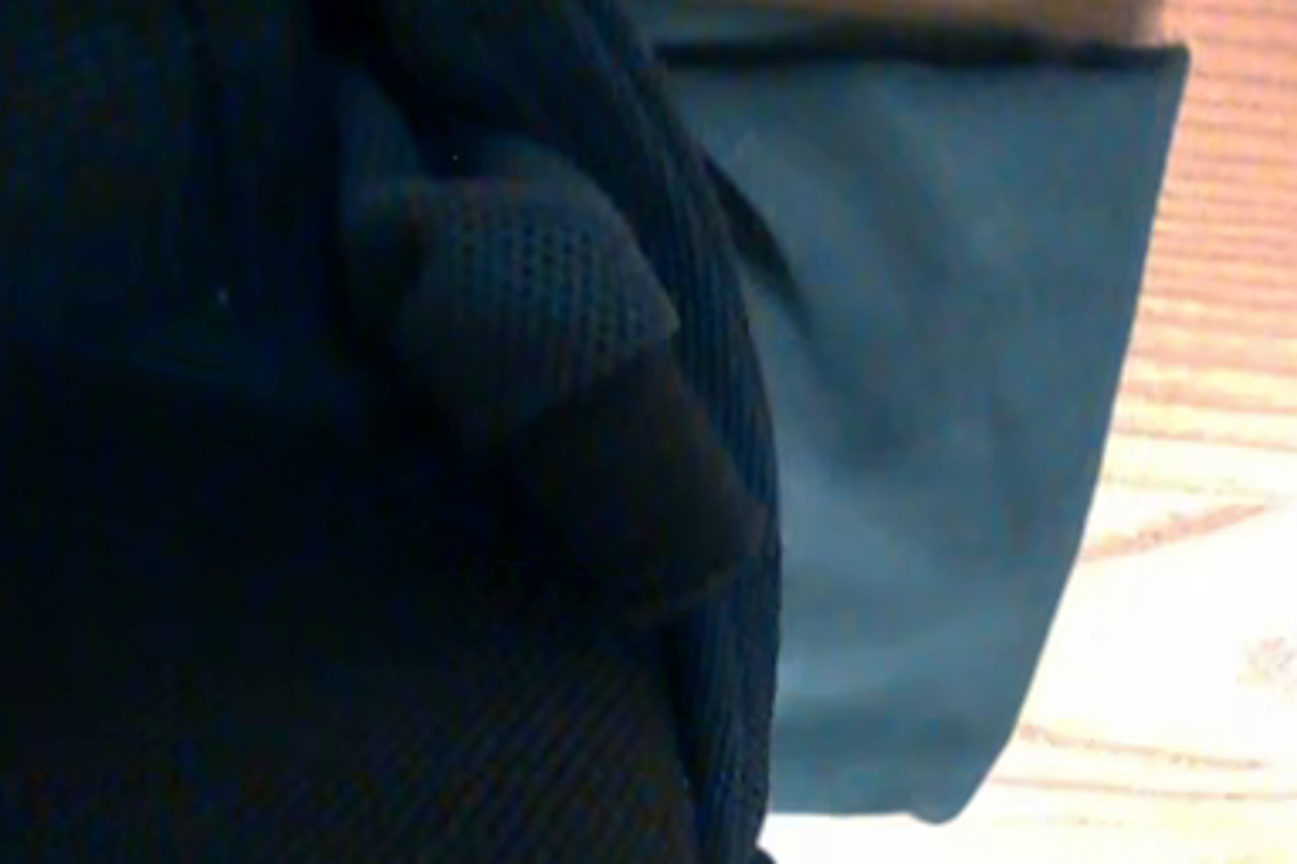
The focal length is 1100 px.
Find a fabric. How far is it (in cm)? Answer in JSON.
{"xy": [932, 154], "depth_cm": 19.1}
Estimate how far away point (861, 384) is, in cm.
20.4
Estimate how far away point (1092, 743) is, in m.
0.282
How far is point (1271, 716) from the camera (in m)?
0.289
